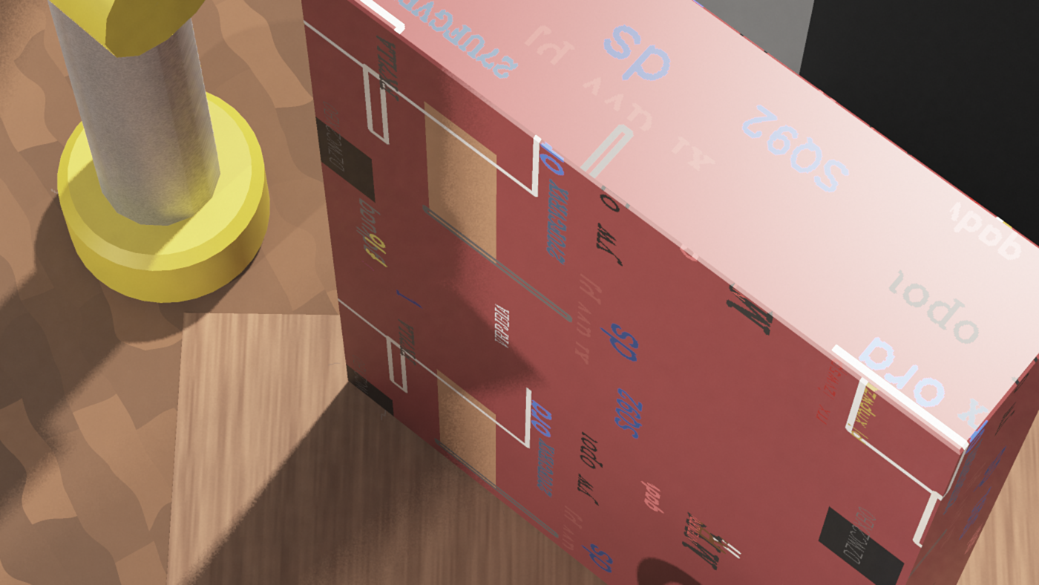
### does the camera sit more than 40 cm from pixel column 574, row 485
Yes.

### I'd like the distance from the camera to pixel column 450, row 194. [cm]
78.9

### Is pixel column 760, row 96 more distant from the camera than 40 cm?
Yes.

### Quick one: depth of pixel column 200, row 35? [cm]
105.1

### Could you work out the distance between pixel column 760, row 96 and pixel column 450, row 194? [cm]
10.4

